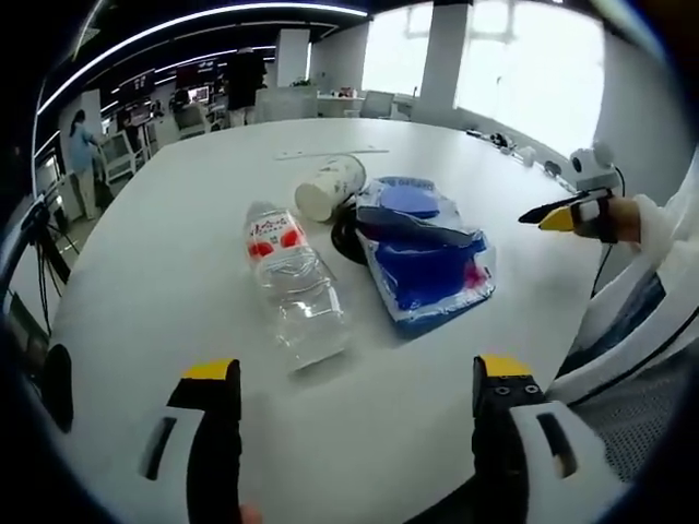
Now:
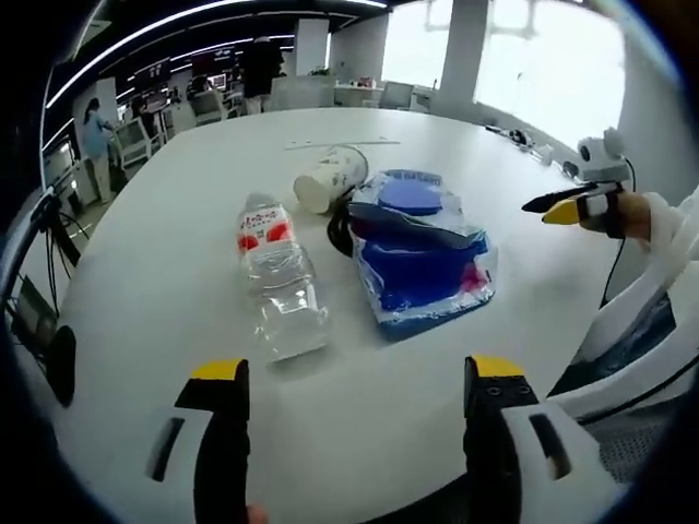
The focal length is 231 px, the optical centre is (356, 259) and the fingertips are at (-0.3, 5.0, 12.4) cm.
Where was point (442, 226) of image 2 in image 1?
[446, 226]
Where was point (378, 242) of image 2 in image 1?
[390, 244]
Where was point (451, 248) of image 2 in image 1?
[456, 246]
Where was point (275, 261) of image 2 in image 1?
[295, 266]
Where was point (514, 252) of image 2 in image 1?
[509, 249]
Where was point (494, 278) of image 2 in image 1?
[493, 274]
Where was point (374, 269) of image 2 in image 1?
[387, 270]
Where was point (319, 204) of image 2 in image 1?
[321, 212]
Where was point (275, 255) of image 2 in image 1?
[291, 261]
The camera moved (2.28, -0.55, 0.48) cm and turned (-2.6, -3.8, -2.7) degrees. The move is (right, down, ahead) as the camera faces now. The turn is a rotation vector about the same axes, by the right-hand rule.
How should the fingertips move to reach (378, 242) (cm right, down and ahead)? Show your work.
In image 1: (390, 244)
Lens distortion: small
Without the rotation = (390, 244) rotated by (2.6, 3.8, 2.7) degrees = (407, 235)
Parallax in x = 407 − 378 = 29 px
Pixels from centre = 407 − 356 = 51 px
Depth = (focal length × move right − pixels from centre × move ahead) / parallax = (231 × 2.28 − 51 × 0.48) / 29 = (526.68 − 24.48) / 29 = 502.2 / 29 = 17.3 cm
Right of the camera = (x − centre x) × depth / focal length = (378 − 356) × 17.3 / 231 = 1.6 cm
Down from the camera = (y − centre y) × depth / focal length = (242 − 259) × 17.3 / 231 = -1.3 cm
Offset = (right, down, depth) − fingertips = (1.6, -1.3, 17.3) − (-0.3, 5.0, 12.4) = (1.9, -6.3, 4.9) cm
Between the fingers? no
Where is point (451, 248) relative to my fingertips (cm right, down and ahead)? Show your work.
In image 1: (456, 246)
Lens distortion: too large to triangulate
Depth by eye ≈ 18.1 cm
Right of the camera ≈ 7.9 cm
Down from the camera ≈ -0.9 cm
Offset = (right, down, depth) − fingertips = (7.9, -0.9, 18.1) − (-0.3, 5.0, 12.4) = (8.2, -5.9, 5.7) cm
Between the fingers? no
